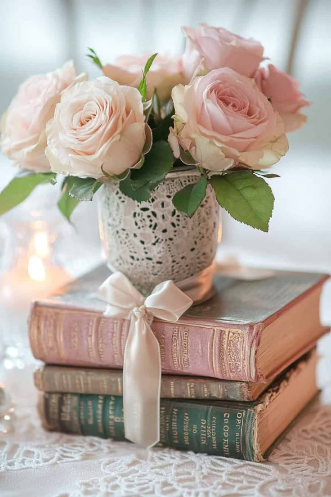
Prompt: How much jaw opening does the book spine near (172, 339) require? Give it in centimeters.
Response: About 4.4 centimeters.

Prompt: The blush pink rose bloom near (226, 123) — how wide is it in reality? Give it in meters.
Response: About 0.089 meters.

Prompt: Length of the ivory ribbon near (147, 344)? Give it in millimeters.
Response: About 122 millimeters.

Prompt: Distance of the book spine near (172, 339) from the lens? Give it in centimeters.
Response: About 73.0 centimeters.

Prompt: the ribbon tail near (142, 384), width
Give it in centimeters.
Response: About 2.8 centimeters.

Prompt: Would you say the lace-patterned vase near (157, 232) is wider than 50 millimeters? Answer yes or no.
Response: Yes.

